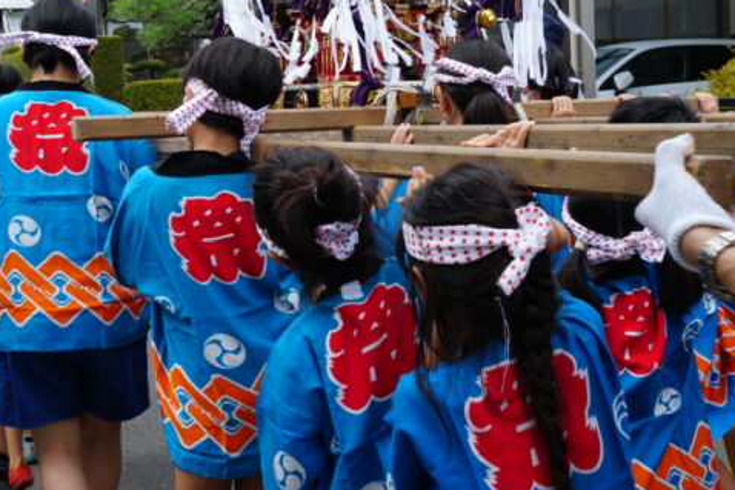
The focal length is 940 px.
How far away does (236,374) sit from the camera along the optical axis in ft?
8.74

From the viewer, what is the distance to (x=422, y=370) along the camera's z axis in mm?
1890

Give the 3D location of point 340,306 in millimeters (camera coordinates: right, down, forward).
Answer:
(-64, 146, 2236)

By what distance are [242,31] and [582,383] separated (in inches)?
171

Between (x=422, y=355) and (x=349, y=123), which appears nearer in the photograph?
(x=422, y=355)

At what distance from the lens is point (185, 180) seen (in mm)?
2653

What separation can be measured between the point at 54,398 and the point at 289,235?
1470 millimetres

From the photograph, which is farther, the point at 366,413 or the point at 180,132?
the point at 180,132

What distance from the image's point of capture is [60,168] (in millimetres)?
3247

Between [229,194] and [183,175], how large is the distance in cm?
14

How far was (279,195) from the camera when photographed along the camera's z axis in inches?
87.4

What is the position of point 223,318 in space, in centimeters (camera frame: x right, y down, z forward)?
(-40, 21, 265)

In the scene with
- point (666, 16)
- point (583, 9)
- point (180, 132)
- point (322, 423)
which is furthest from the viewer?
point (666, 16)

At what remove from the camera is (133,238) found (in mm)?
2743

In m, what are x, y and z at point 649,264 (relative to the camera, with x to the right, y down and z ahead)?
(0.72, 0.05, 2.36)

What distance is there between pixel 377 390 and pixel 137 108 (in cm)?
1392

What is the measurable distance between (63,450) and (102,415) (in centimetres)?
17

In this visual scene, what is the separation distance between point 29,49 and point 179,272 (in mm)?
1226

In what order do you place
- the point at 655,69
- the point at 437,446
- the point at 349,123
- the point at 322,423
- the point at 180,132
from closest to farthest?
1. the point at 437,446
2. the point at 322,423
3. the point at 180,132
4. the point at 349,123
5. the point at 655,69

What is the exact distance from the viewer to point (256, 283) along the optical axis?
2.69m

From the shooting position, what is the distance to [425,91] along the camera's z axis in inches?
152

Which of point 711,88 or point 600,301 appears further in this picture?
point 711,88

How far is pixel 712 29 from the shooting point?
55.3ft
